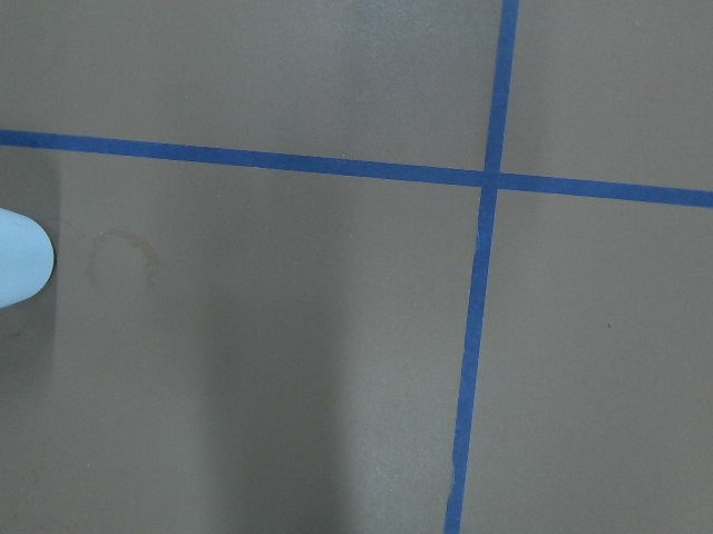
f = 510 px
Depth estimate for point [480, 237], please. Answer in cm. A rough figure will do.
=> Close to 32 cm.
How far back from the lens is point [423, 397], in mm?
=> 332 mm, roughly.
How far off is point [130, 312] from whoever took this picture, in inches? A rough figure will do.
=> About 13 in from the camera.
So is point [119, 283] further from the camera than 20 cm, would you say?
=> yes
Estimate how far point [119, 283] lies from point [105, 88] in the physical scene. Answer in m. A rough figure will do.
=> Roughly 0.13 m in a straight line.
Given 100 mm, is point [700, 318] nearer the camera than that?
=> no
